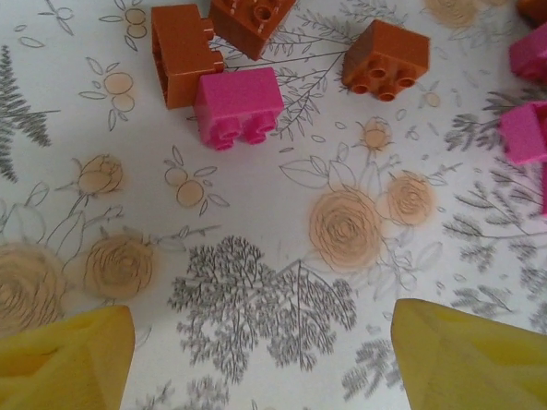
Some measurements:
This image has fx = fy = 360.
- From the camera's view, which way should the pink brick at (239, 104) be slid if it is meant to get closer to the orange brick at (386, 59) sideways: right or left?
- Right
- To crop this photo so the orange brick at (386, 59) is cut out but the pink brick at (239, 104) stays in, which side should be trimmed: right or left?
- Right
